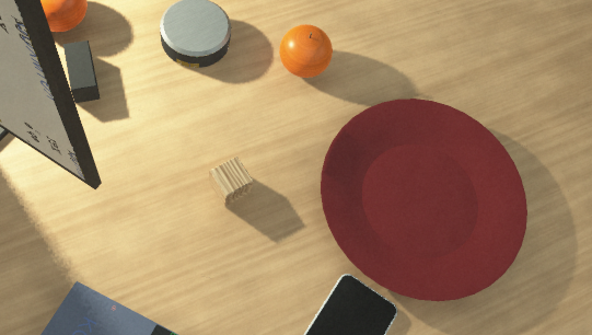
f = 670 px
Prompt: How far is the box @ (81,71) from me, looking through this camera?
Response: 30.0 inches

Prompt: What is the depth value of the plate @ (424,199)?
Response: 31.0 inches

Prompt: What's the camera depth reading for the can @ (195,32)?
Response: 31.4 inches

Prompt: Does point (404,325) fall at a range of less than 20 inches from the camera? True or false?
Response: false

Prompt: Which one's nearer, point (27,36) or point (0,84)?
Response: point (27,36)

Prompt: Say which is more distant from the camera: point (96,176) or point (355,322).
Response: point (355,322)

